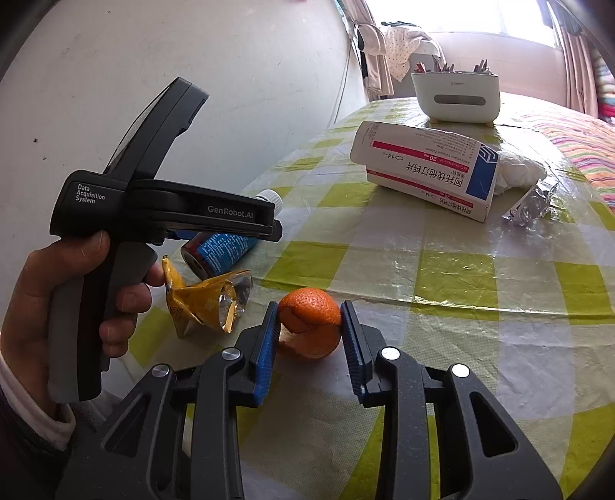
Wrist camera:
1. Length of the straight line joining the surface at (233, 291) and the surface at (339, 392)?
Around 9.1 centimeters, point to point.
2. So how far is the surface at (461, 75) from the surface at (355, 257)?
Close to 44.4 centimeters.
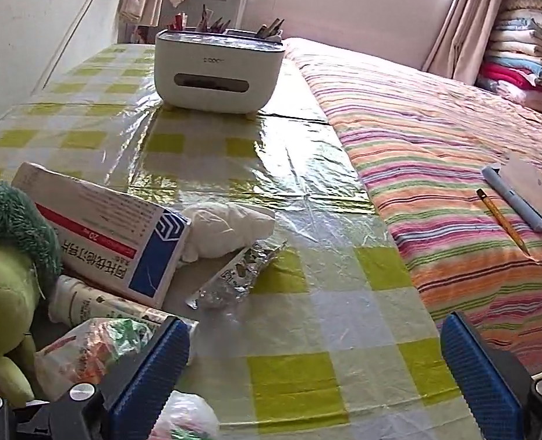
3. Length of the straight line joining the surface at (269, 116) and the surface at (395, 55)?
Around 246.8 centimeters, point to point.
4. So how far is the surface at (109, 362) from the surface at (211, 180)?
Close to 25.9 centimeters.
